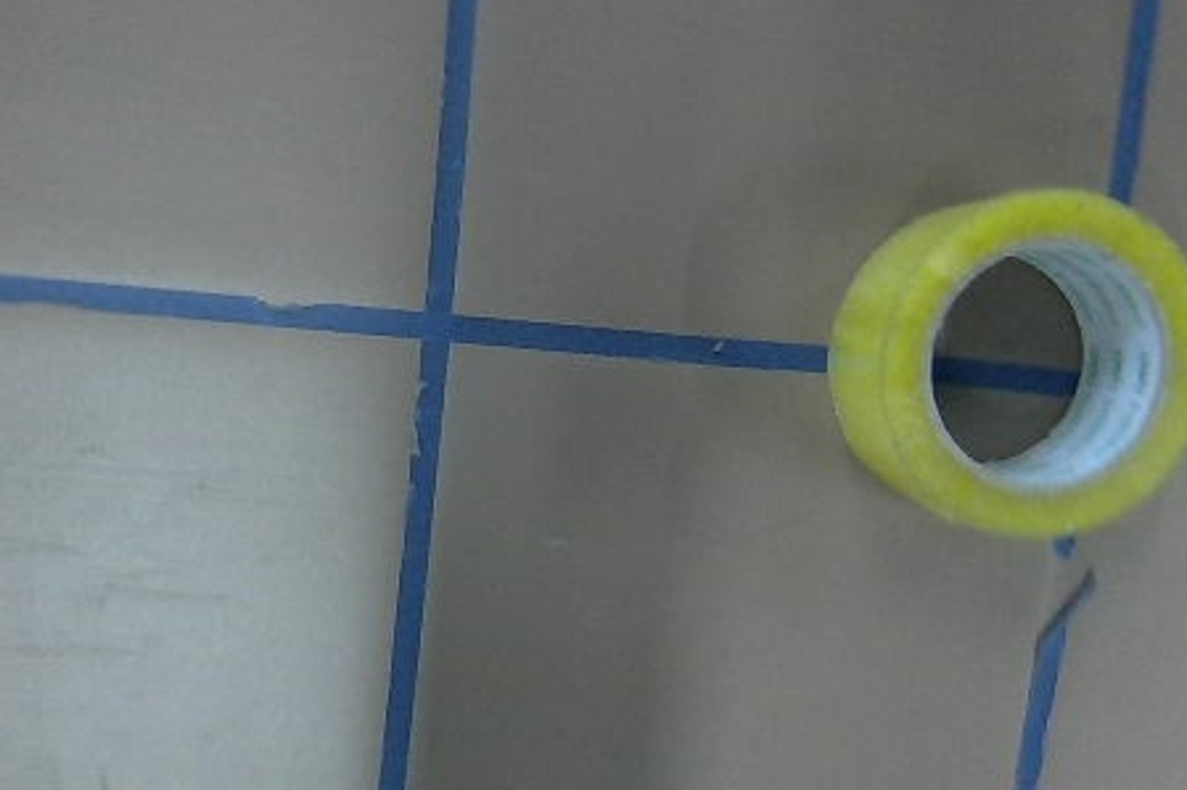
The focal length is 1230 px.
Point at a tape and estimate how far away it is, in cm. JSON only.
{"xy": [1127, 286], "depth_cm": 40.9}
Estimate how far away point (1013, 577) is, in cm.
46.1
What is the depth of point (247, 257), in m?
0.431
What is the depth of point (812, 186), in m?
0.437
